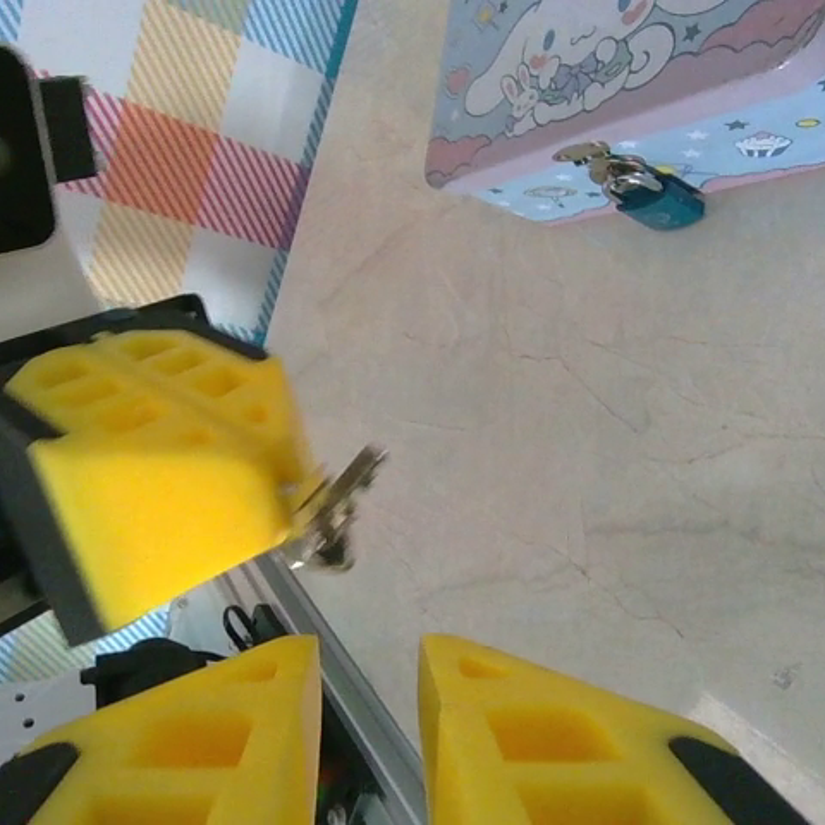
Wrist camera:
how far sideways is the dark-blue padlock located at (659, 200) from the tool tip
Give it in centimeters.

11.8 cm to the right.

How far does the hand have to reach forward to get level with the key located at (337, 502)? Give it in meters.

Roughly 0.019 m.

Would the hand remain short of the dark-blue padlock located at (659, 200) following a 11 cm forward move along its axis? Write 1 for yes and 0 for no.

1

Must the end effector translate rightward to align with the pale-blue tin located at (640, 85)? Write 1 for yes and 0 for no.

1

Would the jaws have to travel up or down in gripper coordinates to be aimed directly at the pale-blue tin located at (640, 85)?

Up.

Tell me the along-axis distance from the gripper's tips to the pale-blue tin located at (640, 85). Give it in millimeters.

Roughly 179 mm.

